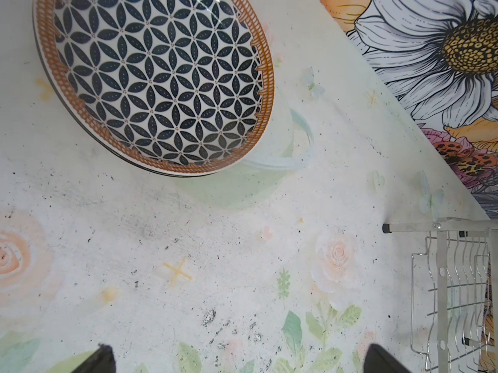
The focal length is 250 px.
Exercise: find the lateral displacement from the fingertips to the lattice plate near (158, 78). Should be 74 mm to the left.
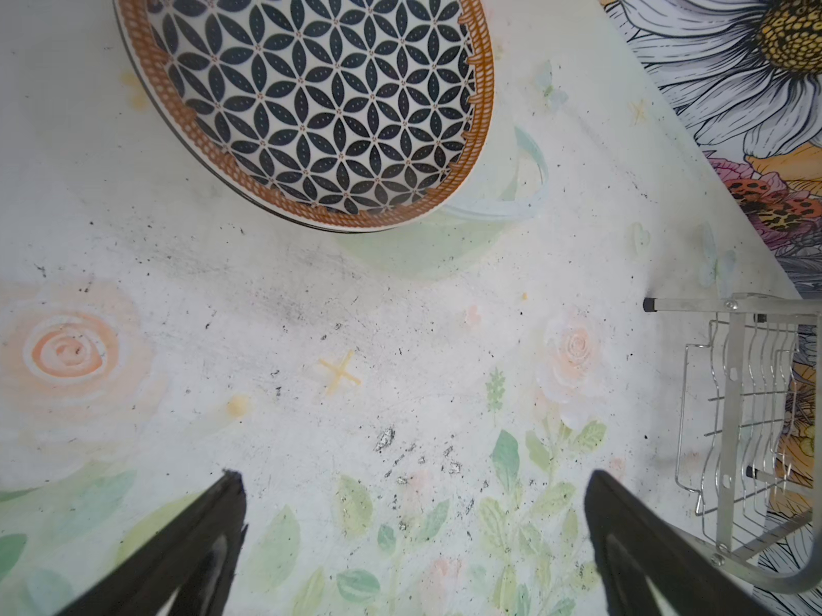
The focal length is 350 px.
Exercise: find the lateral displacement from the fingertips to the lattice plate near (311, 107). Should be 61 mm to the left.
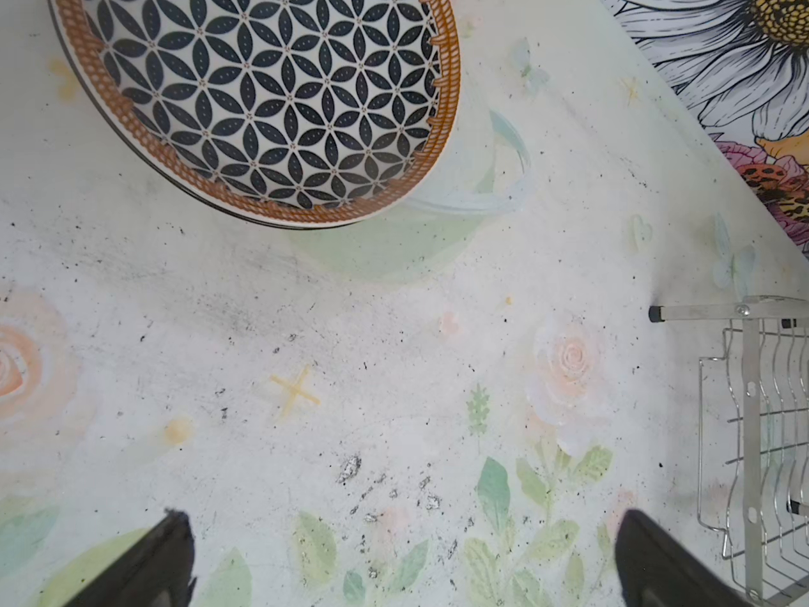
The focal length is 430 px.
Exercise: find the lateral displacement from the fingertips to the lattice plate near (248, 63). Should be 83 mm to the left.
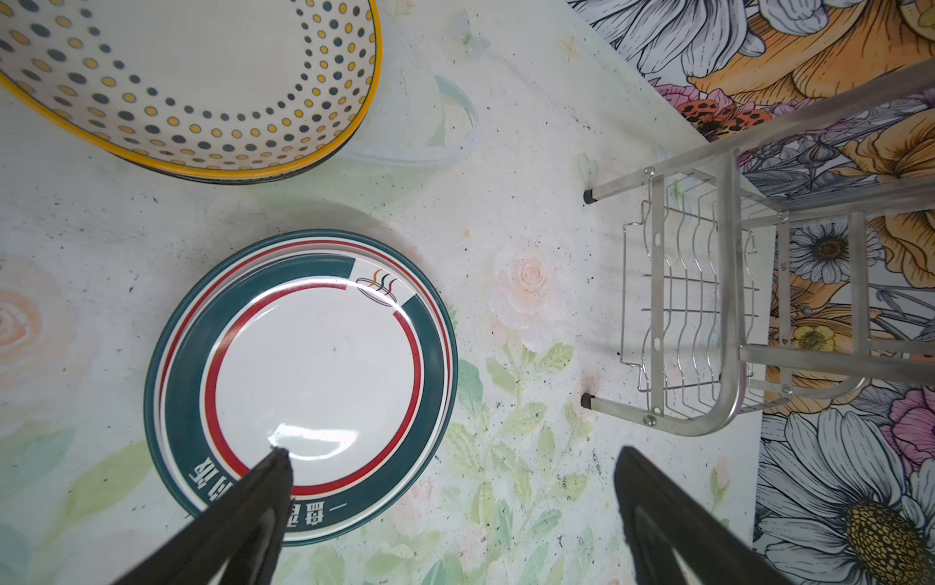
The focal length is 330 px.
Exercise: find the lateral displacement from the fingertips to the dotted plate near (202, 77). Should be 156 mm to the left.
